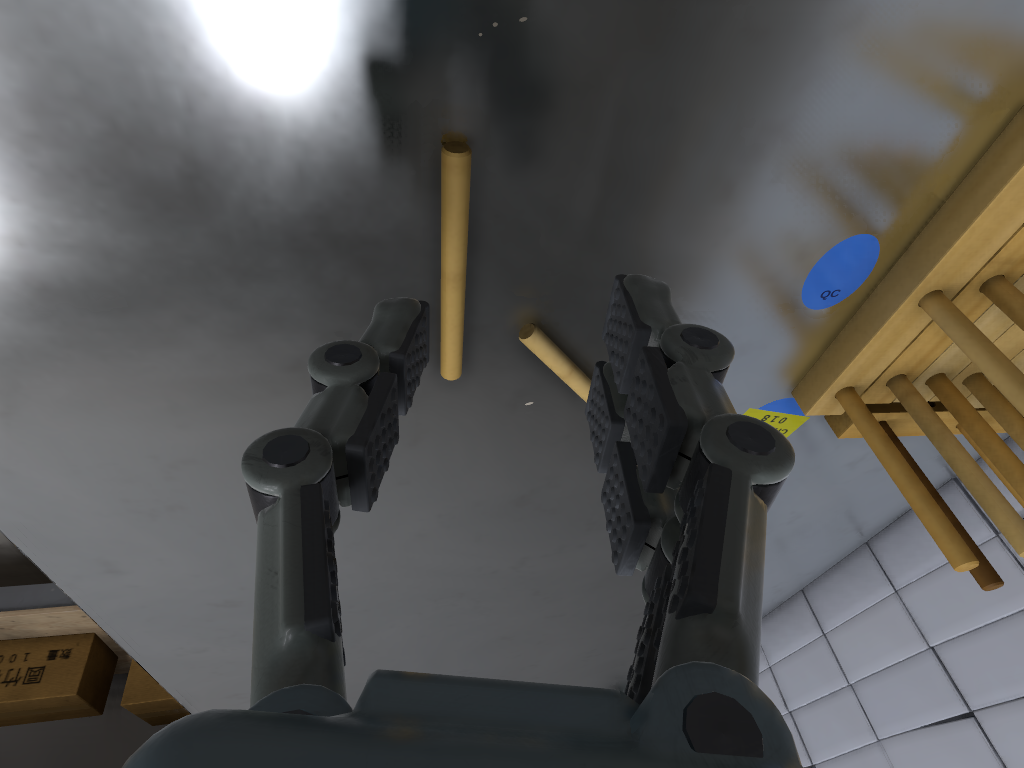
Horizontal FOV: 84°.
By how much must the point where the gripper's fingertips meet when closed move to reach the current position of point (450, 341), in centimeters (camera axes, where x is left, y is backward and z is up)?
(2.4, -7.7, 0.9)

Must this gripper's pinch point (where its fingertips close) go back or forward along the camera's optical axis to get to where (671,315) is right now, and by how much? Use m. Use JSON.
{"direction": "back", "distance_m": 0.021}

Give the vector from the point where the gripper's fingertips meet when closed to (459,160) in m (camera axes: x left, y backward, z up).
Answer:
(0.016, -0.021, 0.059)

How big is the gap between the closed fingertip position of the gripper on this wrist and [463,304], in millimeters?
72

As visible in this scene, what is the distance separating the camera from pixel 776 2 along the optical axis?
0.514 feet

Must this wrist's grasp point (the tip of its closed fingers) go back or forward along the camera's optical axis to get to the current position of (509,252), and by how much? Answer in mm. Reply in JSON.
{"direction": "forward", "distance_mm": 60}

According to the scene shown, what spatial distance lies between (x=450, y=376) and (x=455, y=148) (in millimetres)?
97

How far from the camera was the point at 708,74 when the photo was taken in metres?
0.17

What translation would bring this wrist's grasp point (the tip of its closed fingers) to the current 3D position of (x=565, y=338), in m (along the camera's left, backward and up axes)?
(-0.023, -0.099, 0.012)

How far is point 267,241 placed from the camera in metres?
0.19

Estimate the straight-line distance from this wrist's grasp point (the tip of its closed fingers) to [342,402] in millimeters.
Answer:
49

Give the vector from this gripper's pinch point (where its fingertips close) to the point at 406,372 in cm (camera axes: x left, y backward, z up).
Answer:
(2.4, 1.6, -0.5)

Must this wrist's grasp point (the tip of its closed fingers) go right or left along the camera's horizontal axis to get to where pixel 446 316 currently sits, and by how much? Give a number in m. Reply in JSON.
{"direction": "left", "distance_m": 0.025}

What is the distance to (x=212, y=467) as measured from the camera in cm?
27.3

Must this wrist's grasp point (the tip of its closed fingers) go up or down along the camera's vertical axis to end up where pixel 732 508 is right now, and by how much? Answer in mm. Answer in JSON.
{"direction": "down", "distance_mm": 25}

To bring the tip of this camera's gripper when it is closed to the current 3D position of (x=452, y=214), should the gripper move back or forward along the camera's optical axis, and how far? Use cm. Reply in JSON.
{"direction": "forward", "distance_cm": 3.5}

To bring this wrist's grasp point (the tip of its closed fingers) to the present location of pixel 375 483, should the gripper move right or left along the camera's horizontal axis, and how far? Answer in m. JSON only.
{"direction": "left", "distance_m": 0.027}

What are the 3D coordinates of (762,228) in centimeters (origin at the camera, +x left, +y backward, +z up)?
(-9.5, -21.6, 5.9)
